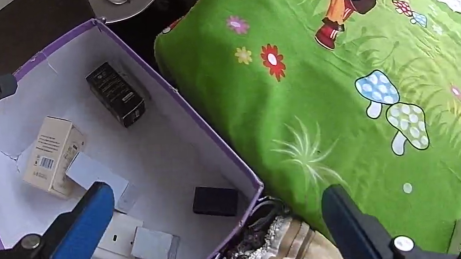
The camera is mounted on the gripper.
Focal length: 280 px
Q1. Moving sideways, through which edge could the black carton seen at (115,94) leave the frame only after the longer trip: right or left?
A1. Right

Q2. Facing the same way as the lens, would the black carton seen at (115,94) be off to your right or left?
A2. Left

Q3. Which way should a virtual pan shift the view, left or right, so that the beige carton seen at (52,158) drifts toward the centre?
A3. Left

